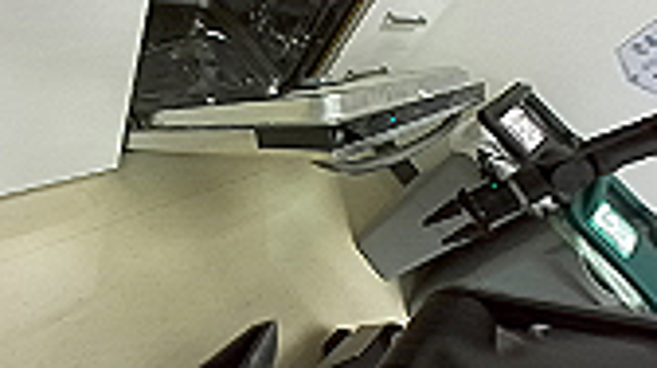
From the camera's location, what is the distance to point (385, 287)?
130.2 centimetres

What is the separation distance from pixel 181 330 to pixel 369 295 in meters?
0.626

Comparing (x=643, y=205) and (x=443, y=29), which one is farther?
(x=443, y=29)

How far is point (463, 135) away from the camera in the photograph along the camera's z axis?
1.013 metres

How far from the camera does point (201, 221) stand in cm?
106.4

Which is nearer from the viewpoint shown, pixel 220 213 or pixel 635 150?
pixel 635 150

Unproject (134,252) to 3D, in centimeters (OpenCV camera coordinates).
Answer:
(-50.1, 17.7, 91.8)

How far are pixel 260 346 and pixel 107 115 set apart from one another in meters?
0.823

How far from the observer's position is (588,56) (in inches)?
45.60

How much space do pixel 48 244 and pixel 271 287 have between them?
56.5 cm

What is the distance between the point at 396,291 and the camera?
4.308 ft

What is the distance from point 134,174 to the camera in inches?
40.98

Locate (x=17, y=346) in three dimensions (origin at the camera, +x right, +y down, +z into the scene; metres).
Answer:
(-0.637, 0.333, 0.726)

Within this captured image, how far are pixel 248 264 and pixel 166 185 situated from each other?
343mm

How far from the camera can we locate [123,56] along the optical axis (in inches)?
26.19

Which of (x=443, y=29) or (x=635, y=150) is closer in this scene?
(x=635, y=150)

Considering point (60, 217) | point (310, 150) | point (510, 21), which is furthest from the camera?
point (510, 21)

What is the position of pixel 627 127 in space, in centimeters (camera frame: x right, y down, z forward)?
(49.5, -9.4, 58.5)

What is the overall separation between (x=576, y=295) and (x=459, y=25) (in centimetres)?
98.6

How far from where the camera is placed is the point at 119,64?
68.0 centimetres

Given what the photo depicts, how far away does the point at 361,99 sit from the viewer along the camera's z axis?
21.14 inches

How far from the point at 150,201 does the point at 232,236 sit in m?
0.254

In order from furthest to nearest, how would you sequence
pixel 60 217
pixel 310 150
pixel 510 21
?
1. pixel 510 21
2. pixel 60 217
3. pixel 310 150
